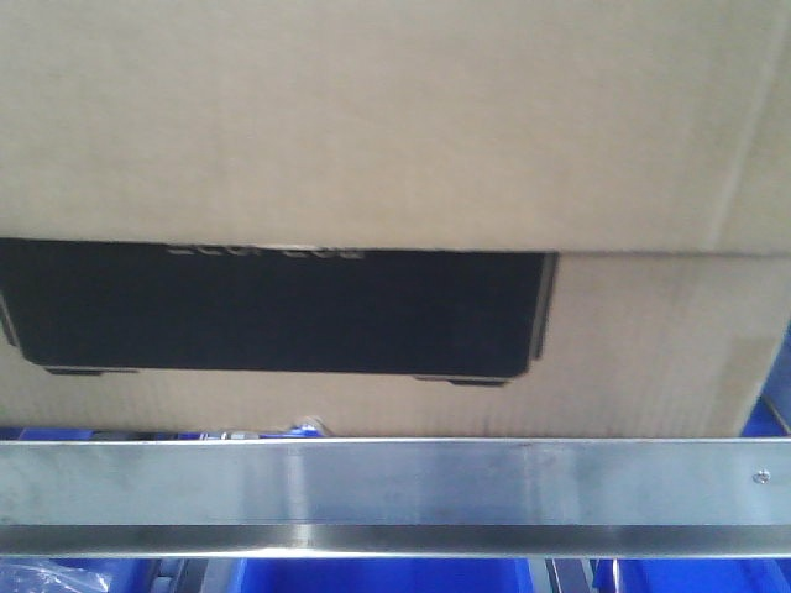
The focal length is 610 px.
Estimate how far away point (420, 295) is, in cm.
27.3
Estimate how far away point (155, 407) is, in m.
0.31
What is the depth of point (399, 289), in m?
0.27
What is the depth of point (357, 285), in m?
0.27
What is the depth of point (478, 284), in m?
0.27
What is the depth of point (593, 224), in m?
0.24
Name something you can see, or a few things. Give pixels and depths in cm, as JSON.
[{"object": "metal shelf front rail", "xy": [209, 492], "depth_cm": 33.1}]
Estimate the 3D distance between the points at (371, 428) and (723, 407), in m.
0.18
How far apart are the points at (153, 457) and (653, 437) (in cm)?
25.7
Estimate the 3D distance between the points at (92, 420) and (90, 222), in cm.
12.4
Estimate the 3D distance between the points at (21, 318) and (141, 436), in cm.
8.3
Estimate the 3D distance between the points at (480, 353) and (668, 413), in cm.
10.2
